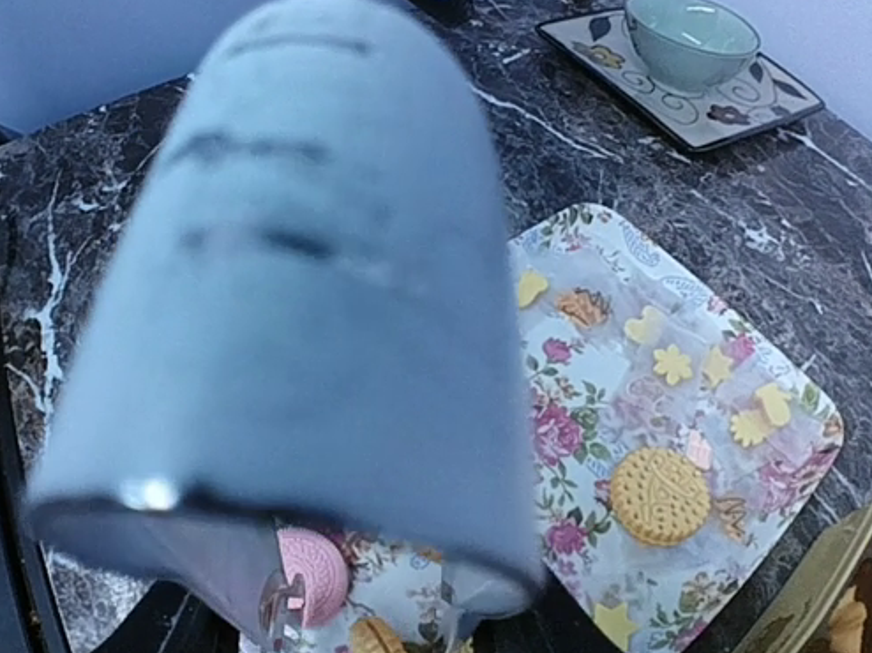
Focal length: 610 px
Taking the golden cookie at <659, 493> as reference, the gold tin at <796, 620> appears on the right side in the photo.
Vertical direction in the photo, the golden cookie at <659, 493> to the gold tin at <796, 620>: down.
